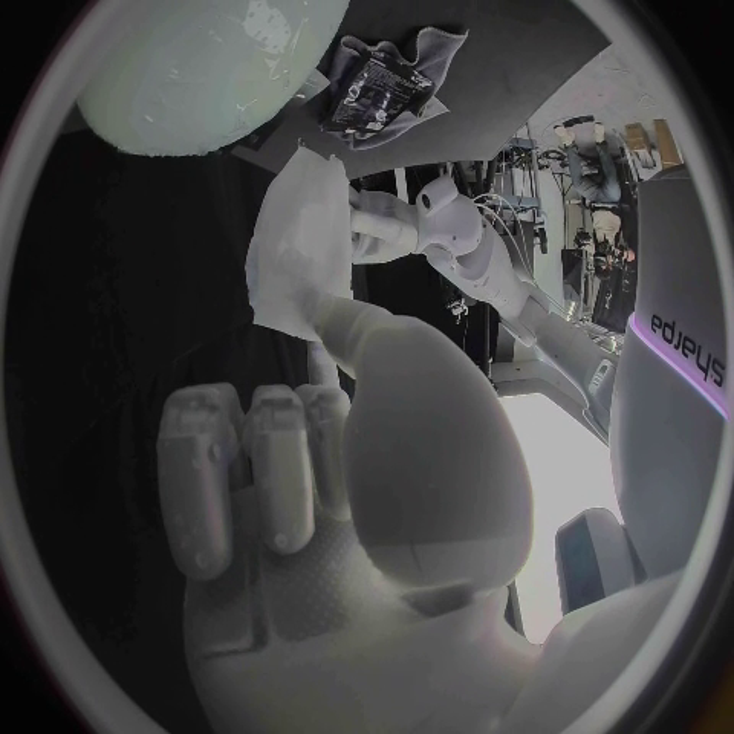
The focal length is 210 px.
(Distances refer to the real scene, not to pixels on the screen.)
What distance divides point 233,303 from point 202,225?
0.817 feet

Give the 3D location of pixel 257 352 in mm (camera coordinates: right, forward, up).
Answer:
(-428, 785, 49)

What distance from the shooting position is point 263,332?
81.6 centimetres

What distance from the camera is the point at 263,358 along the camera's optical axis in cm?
82.1

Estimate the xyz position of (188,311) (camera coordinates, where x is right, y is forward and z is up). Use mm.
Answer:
(-509, 472, 133)

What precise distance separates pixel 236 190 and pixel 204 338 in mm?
499

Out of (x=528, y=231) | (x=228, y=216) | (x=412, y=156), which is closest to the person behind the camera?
(x=412, y=156)

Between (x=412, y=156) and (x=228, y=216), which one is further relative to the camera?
(x=228, y=216)

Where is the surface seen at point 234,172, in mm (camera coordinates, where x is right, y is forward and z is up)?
(-509, 590, 628)

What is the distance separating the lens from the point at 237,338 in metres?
0.682

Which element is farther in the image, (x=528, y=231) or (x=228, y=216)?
(x=528, y=231)

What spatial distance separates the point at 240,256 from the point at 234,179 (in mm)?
267

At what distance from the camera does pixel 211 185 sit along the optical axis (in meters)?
0.499

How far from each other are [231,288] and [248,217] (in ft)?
0.908

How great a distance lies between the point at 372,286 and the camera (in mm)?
2710

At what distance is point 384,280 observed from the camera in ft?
8.662

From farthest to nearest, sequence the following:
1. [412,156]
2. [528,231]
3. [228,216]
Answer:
[528,231]
[228,216]
[412,156]

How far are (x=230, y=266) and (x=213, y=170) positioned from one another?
306mm

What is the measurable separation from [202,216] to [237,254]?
0.618 feet

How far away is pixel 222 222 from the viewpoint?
1.875 ft

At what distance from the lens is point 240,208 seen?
2.131 feet

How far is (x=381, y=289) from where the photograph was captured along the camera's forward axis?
8.842 ft
